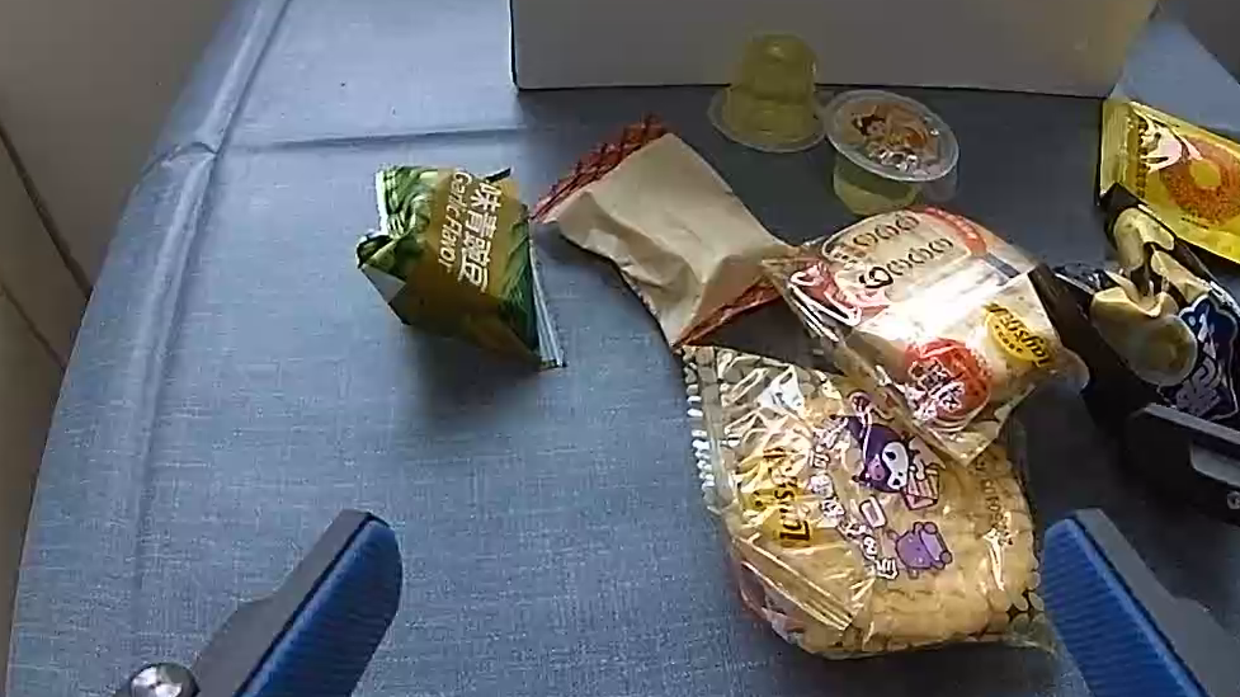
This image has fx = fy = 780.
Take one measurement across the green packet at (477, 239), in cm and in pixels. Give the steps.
True span ≈ 4.9 cm
Opposite edges: (451, 336), (495, 175)
Span in pixels = √((495 - 451)² + (336 - 175)²) = 167 px
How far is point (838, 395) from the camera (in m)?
0.204
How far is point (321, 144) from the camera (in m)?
0.262
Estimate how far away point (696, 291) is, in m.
0.223
